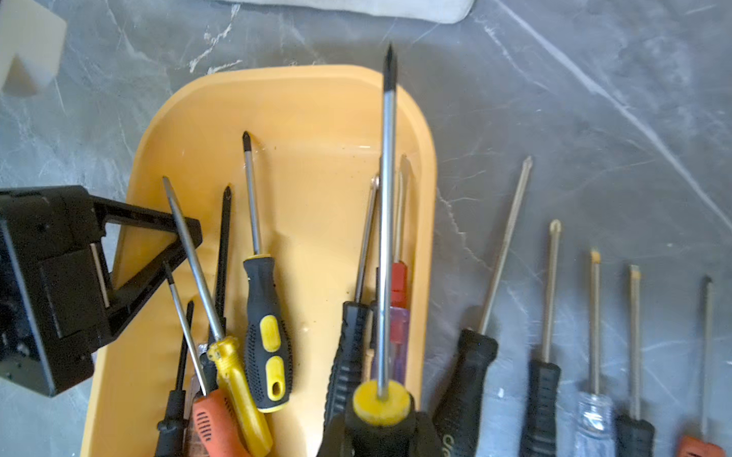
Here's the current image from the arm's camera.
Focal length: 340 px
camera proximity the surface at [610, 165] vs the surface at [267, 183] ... The surface at [610, 165]
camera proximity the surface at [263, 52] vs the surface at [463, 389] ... The surface at [463, 389]
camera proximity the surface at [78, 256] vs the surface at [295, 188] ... The surface at [78, 256]
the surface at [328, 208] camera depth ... 9 inches
